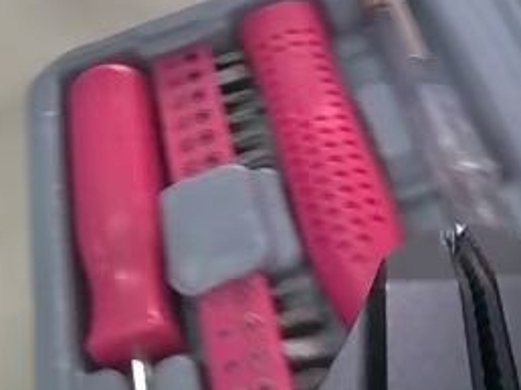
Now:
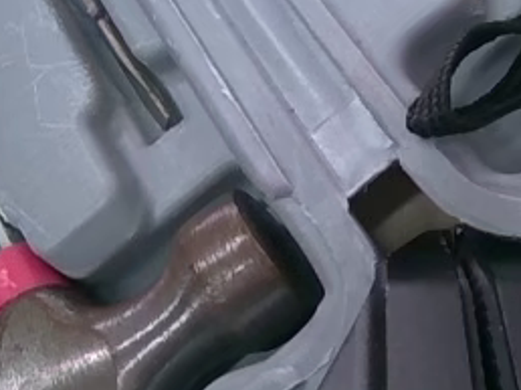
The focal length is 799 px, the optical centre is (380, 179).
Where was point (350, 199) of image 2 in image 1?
out of view
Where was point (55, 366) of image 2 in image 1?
out of view
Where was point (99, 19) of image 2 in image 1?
out of view
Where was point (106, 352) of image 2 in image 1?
out of view
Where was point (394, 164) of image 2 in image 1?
out of view
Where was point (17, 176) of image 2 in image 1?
out of view
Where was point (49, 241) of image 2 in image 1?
out of view
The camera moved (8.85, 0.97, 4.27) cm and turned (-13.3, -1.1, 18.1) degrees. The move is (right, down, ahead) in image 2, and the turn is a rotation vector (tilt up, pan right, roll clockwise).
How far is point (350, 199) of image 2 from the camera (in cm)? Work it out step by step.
Same point in image 1: out of view, so can't triangulate
Estimated depth ≈ 9.5 cm
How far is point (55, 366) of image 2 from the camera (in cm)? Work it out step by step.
Same point in image 1: out of view, so can't triangulate
Estimated depth ≈ 10.5 cm
